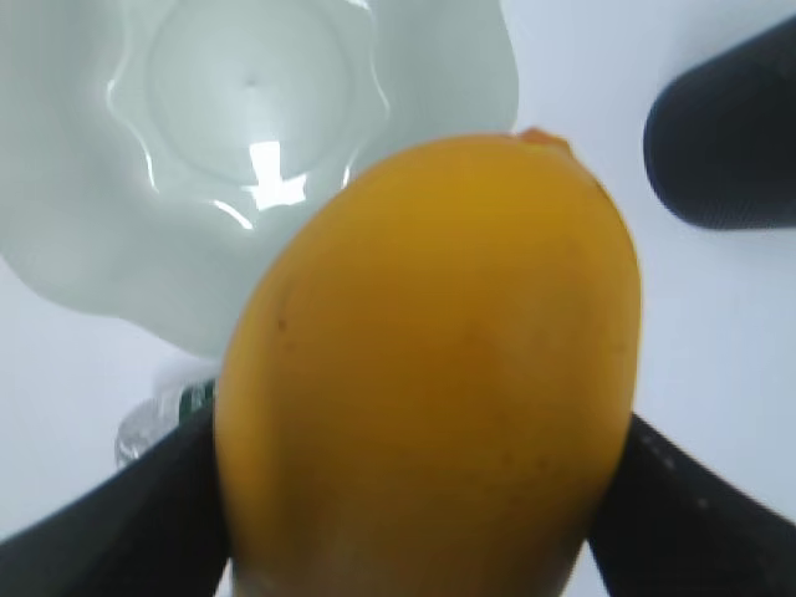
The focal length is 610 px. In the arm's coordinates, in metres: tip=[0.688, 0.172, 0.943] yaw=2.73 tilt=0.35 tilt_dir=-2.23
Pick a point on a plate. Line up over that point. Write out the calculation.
Plate: pixel (249, 87)
Spot straight below the gripper: (412, 457)
Offset right in the picture ≈ -0.057 m
Offset up in the picture ≈ 0.113 m
Picture right, in the arm's axes = (cos(yaw), sin(yaw)) = (cos(2.73), sin(2.73)) = (-0.916, 0.400)
Picture up, in the arm's axes = (-sin(yaw), cos(yaw)) = (-0.400, -0.916)
Move = offset right * picture right + offset up * picture up = -0.057 * (-0.916, 0.400) + 0.113 * (-0.400, -0.916) = (0.007, -0.126) m
Goal = tip + move = (0.688, 0.172) + (0.007, -0.126) = (0.695, 0.046) m
Length of the move = sqrt(0.007^2 + (-0.126)^2) = 0.126 m
Lined up before moving (within 0.02 m)? 0.126 >= 0.02, so no
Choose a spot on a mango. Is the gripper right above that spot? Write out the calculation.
Mango: pixel (434, 335)
Spot straight below the gripper: (412, 457)
Offset right in the picture ≈ -0.002 m
Offset up in the picture ≈ 0.029 m
Picture right, in the arm's axes = (cos(yaw), sin(yaw)) = (cos(2.73), sin(2.73)) = (-0.916, 0.400)
Picture up, in the arm's axes = (-sin(yaw), cos(yaw)) = (-0.400, -0.916)
Move = offset right * picture right + offset up * picture up = -0.002 * (-0.916, 0.400) + 0.029 * (-0.400, -0.916) = (-0.010, -0.027) m
Goal = tip + move = (0.688, 0.172) + (-0.010, -0.027) = (0.678, 0.145) m
Length of the move = sqrt((-0.010)^2 + (-0.027)^2) = 0.029 m
Lined up (within 0.02 m)? 0.029 >= 0.02, so no
